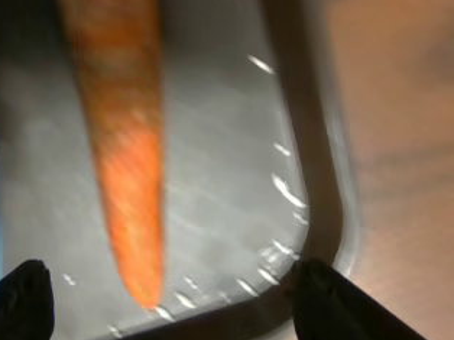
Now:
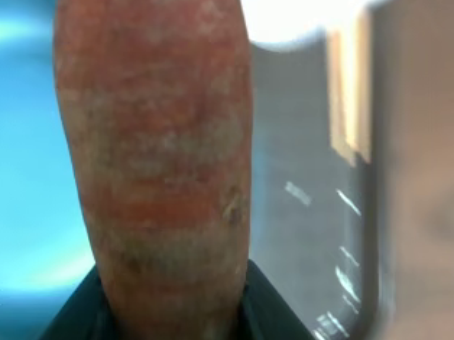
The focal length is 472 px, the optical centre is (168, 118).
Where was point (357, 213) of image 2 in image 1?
[269, 69]
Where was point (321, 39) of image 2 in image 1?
out of view
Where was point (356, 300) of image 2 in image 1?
[301, 206]
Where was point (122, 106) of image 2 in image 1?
moved
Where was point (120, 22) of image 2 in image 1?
moved
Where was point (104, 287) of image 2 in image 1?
on the gripper
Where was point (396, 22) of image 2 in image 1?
out of view
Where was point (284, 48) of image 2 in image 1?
out of view
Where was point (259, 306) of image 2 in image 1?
on the gripper
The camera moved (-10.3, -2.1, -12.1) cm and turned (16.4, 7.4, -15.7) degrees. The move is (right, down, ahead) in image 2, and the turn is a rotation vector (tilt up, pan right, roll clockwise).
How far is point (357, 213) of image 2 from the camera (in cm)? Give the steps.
Same point in image 1: (269, 69)
Lens distortion: small
Corrected for the turn = (269, 69) rotated by (-16.4, -7.4, 15.7) degrees = (199, 224)
Parallax in x = 199 - 357 = -158 px
Pixels from centre = 199 - 168 = 31 px
Depth = (focal length * move right - pixels from centre * move ahead) / parallax = (472 * (-10.3) - 31 * (-12.1)) / (-158) = (-4861.6 - (-375.1)) / (-158) = -4486.5 / (-158) = 28.4 cm
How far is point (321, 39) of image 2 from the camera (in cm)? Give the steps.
Same point in image 1: out of view, so can't triangulate
Estimated depth ≈ 27.1 cm
